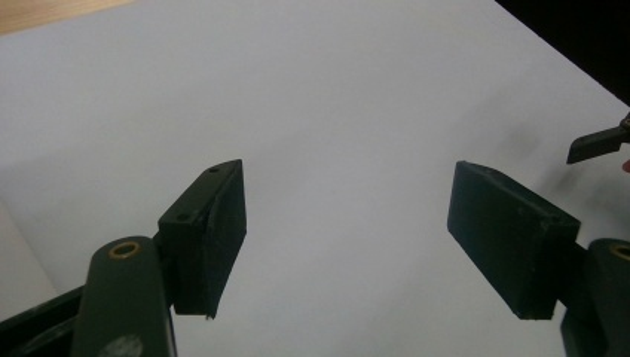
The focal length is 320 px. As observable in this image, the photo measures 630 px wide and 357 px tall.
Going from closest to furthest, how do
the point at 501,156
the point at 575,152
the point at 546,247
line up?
1. the point at 546,247
2. the point at 575,152
3. the point at 501,156

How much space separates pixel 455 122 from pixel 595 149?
114mm

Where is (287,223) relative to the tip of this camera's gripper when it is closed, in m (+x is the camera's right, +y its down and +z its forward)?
(-0.030, 0.031, 0.121)

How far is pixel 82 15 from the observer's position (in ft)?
0.895

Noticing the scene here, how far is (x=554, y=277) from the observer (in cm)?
7.1

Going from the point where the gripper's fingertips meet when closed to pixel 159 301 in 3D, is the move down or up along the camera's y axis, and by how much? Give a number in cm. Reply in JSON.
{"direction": "down", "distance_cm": 1.9}

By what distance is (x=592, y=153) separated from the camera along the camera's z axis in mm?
276

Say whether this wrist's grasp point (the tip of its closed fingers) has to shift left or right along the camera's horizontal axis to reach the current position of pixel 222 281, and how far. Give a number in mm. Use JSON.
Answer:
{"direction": "left", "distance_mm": 33}

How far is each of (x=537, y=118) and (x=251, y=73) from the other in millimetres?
311

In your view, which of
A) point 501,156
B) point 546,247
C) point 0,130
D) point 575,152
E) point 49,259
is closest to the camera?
point 546,247

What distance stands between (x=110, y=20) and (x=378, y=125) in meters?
0.252

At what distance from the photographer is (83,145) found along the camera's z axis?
225 mm

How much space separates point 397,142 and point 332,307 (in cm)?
15.5

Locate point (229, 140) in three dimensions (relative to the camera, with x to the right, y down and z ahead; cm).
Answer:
(-6.7, -3.0, 25.2)

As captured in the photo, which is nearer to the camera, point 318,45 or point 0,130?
point 0,130

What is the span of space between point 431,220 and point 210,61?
9.17 inches

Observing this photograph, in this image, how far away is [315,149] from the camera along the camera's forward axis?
267 millimetres

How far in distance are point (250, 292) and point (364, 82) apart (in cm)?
21.9

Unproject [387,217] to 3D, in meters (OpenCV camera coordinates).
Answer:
(0.057, 0.031, 0.255)

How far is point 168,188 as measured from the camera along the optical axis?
0.224 meters

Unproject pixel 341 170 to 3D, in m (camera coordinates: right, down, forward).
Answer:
(0.021, -0.007, 0.264)

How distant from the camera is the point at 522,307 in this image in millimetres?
75

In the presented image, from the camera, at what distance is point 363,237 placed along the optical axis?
0.795 feet

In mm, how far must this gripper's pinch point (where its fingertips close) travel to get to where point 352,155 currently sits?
165

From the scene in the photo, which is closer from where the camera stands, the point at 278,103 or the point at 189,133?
the point at 189,133

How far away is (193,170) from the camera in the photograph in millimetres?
235

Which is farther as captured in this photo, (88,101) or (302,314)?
(88,101)
